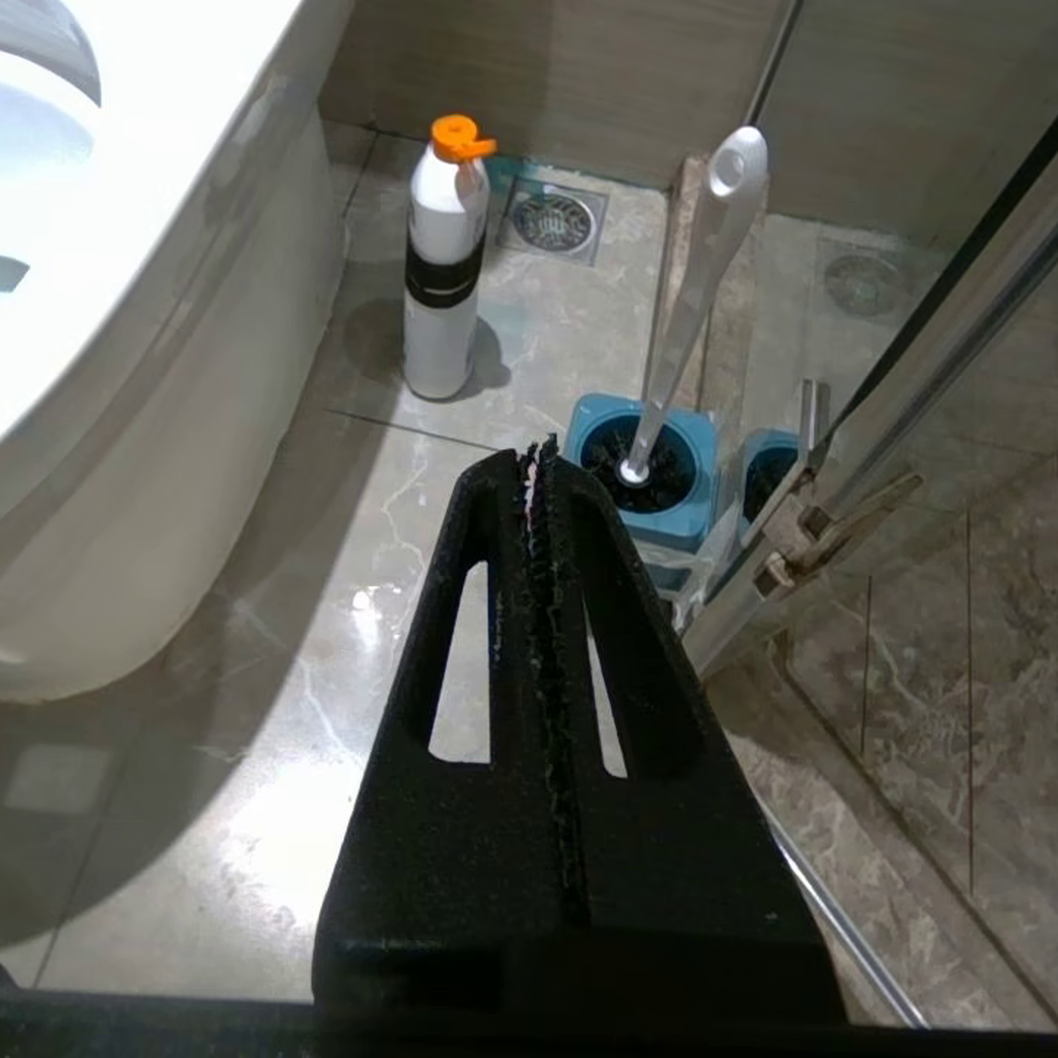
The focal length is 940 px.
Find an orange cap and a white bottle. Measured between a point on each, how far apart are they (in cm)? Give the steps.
Orange cap: at (457, 134), depth ≈ 64.6 cm
White bottle: at (450, 193), depth ≈ 65.8 cm
Gap across the image ≈ 3.7 cm
Depth gap = 65.8 − 64.6 = 1.2 cm
Total distance = √(gap across the image² + depth gap²) = √(3.7² + 1.2²) = 3.9 cm
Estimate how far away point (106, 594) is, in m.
0.642
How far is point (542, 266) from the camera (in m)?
0.924
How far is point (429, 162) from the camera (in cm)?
65.7
